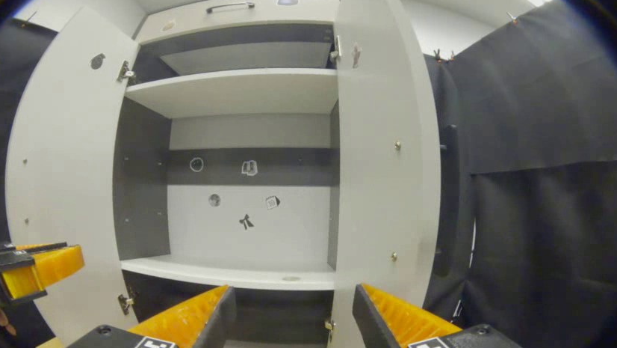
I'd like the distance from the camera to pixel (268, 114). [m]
0.693 metres

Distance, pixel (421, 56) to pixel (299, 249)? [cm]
65.1 centimetres

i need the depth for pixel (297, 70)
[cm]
42.5 centimetres

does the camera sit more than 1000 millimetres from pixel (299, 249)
No

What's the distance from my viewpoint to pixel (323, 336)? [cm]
47.7 centimetres

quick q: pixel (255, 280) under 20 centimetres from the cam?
No

